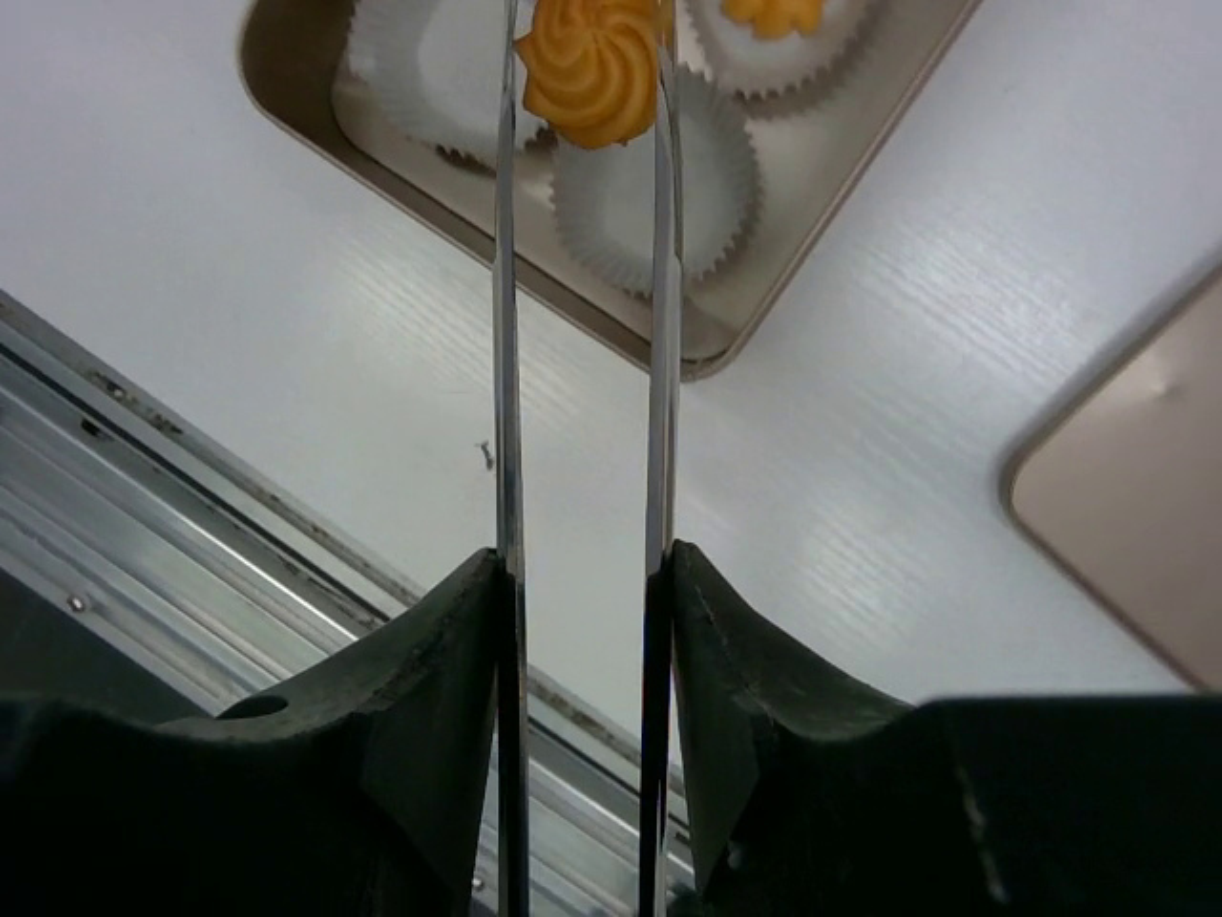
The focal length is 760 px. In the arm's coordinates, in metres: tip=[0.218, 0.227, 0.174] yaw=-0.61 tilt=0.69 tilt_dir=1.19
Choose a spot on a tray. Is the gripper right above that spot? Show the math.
Tray: pixel (816, 138)
Going straight down, the gripper lands at: (671, 434)
Error right in the image ≈ 0.051 m
Error up in the image ≈ 0.105 m
Image right, in the arm's axes = (cos(yaw), sin(yaw)) = (cos(-0.61), sin(-0.61)) = (0.820, -0.573)
Image up, in the arm's axes = (-sin(yaw), cos(yaw)) = (0.573, 0.820)
Move = error right * image right + error up * image up = 0.051 * (0.820, -0.573) + 0.105 * (0.573, 0.820) = (0.102, 0.057) m
Target = tip + move = (0.218, 0.227) + (0.102, 0.057) = (0.320, 0.284) m
Length of the move = sqrt(0.102^2 + 0.057^2) = 0.117 m
Lined up (within 0.02 m)? 0.117 >= 0.02, so no
